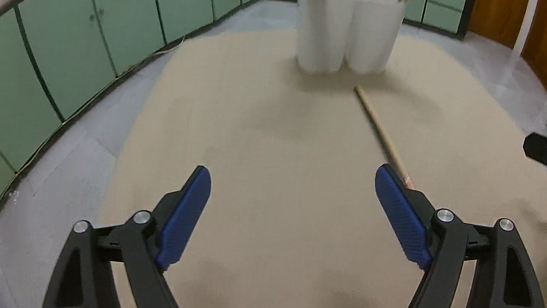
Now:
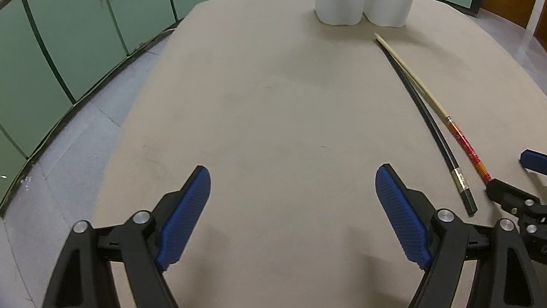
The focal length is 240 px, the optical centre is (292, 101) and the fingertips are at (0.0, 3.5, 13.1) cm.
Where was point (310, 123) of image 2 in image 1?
[285, 180]
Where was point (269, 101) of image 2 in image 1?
[248, 157]
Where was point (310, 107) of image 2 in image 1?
[285, 164]
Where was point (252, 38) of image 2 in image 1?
[234, 87]
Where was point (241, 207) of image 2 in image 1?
[227, 247]
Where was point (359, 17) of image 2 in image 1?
[339, 64]
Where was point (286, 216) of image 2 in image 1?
[268, 258]
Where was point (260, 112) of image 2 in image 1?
[240, 167]
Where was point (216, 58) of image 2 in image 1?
[200, 108]
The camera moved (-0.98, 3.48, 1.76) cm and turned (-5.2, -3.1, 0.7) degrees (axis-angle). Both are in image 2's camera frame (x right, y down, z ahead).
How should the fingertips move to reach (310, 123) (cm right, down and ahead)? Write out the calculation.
Match in image 1: (285, 180)
Lens distortion: too large to triangulate
Depth by eye ≈ 19.8 cm
Right of the camera = (x - centre x) × depth / focal length = (310 - 292) × 19.8 / 240 = 1.5 cm
Down from the camera = (y - centre y) × depth / focal length = (123 - 101) × 19.8 / 240 = 1.8 cm
Offset = (right, down, depth) - fingertips = (1.5, 1.8, 19.8) - (0.0, 3.5, 13.1) = (1.5, -1.7, 6.7) cm
Between the fingers? no
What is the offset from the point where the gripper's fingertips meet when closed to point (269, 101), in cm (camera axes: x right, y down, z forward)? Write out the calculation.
Match in image 1: (248, 157)
Lens distortion: small
Corrected for the turn = (248, 157) rotated by (5.2, 3.1, -0.7) degrees = (262, 135)
Shift in y = 135 - 101 = 34 px
Pixels from centre = 135 - 101 = 34 px
Depth = (focal length × move down - pixels from centre × move ahead) / shift = (240 × 3.48 - 34 × 1.76) / 34 = (835.2 - 59.84) / 34 = 775.36 / 34 = 22.8 cm
Right of the camera = (x - centre x) × depth / focal length = (269 - 292) × 22.8 / 240 = -2.2 cm
Down from the camera = (y - centre y) × depth / focal length = (101 - 101) × 22.8 / 240 = 0.0 cm
Offset = (right, down, depth) - fingertips = (-2.2, 0.0, 22.8) - (0.0, 3.5, 13.1) = (-2.2, -3.5, 9.7) cm
Between the fingers? no
